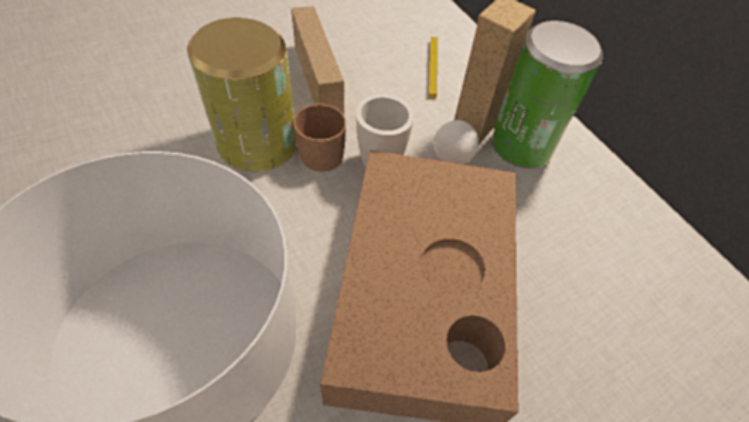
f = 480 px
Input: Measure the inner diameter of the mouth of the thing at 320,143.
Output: 44 millimeters
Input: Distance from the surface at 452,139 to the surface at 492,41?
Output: 88 millimeters
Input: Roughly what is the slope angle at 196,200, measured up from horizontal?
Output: 89°
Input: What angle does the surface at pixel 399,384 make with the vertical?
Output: 90°
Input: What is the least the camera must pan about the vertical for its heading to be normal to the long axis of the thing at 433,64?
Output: 85°
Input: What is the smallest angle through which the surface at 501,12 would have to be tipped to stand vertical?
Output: 90°
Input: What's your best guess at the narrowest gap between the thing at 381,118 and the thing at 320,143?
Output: 9 millimeters
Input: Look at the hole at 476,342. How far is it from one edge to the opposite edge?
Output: 41 millimeters
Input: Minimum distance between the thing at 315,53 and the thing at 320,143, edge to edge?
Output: 23 millimeters
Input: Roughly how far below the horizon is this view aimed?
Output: 53°
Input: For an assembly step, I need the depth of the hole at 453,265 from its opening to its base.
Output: 7 millimeters
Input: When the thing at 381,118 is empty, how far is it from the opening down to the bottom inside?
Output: 55 millimeters
